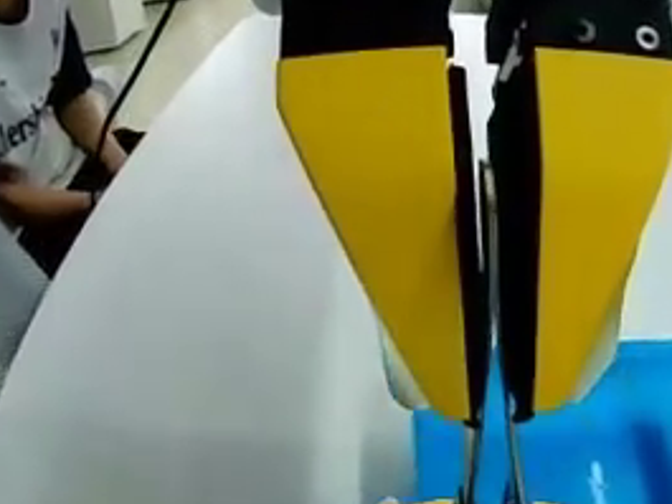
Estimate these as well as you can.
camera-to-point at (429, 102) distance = 6.1 cm
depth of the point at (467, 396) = 6.5 cm
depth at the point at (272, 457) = 22.1 cm
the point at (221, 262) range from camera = 31.9 cm
